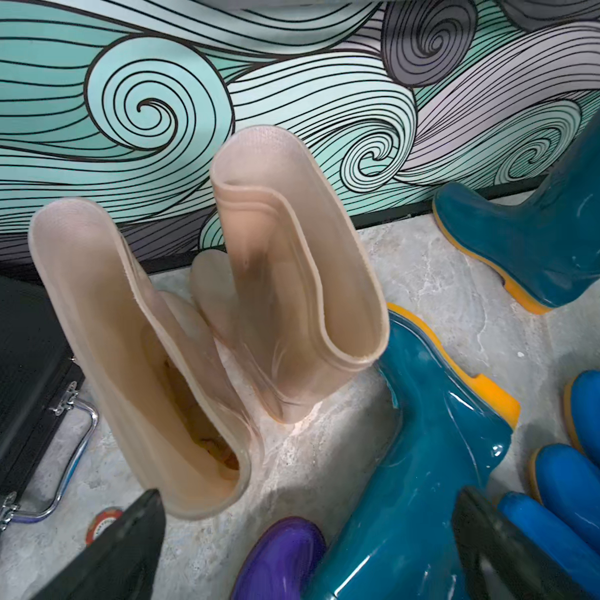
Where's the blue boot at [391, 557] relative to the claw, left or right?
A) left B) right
B
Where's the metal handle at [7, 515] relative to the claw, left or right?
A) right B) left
B
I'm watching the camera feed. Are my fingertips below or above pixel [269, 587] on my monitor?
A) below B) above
B
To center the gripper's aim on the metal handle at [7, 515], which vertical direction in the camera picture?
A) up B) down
B
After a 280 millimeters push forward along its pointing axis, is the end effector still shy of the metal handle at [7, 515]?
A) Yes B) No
B
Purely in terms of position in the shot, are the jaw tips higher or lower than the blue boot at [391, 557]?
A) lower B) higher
B
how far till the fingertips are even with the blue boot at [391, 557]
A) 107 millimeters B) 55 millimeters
A
